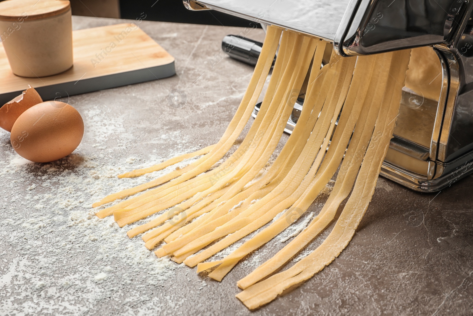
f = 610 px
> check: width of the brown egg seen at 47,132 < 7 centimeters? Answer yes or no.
yes
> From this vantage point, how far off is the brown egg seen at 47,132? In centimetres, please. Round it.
46 centimeters
